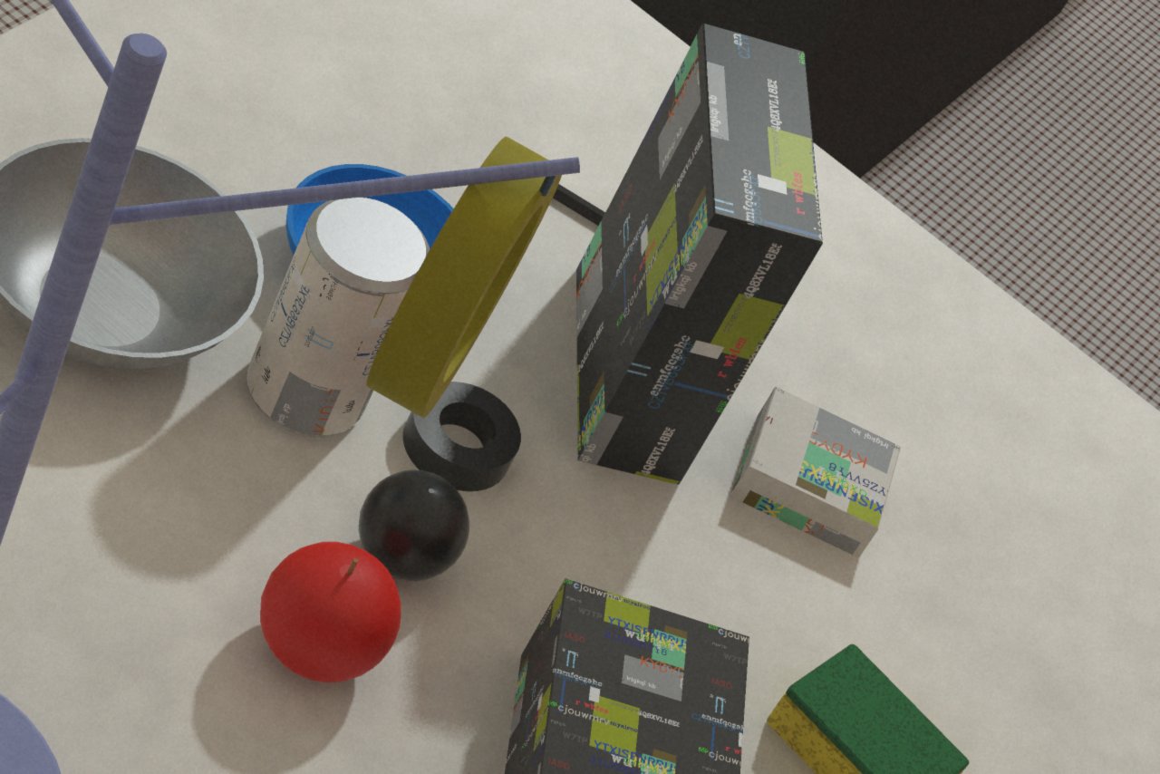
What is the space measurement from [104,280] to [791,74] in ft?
1.261

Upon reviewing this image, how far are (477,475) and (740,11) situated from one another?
943 mm

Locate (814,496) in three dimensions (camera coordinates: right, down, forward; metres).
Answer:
(0.129, 0.060, 1.562)

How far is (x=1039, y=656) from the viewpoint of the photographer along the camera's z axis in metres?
1.582

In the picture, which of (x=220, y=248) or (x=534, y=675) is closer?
(x=534, y=675)

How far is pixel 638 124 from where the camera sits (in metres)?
1.767

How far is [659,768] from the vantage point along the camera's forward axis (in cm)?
134.4

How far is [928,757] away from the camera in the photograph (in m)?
1.458

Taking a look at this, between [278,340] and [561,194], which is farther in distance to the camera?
[561,194]

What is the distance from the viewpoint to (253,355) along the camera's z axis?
1499mm

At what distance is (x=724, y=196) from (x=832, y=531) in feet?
0.779

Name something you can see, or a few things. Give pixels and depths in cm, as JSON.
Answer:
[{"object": "bowl", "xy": [140, 267], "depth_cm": 152.8}]

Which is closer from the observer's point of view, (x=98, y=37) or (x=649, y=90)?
(x=98, y=37)

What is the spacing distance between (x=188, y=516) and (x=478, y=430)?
18.2 centimetres

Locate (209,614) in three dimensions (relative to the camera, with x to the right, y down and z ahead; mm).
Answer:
(-183, 112, 1396)

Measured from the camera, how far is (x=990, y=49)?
9.767 feet

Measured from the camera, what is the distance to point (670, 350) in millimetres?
1491

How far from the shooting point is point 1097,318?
2.854 metres
